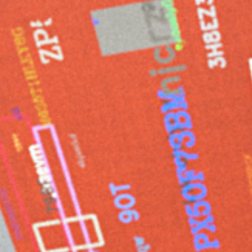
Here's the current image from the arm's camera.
**Question:** please estimate depth for point (214, 234)
No need to be exact.
**Answer:** roughly 50 cm

**Question:** What distance is point (251, 139) from the camera at? No need to be exact.
**Answer:** roughly 47 cm

**Question:** In this picture, how far from the camera is point (189, 235)? No need to be exact.
**Answer:** roughly 50 cm

**Question:** Looking at this photo, what's the depth of point (136, 76)? No need to be exact.
**Answer:** roughly 46 cm

**Question:** How far is point (59, 13) from me, looking through this camera? No need to be exact.
**Answer:** roughly 45 cm

**Question:** How far does point (158, 112) lie from the point of view of this shot? No need to be exact.
**Answer:** roughly 47 cm

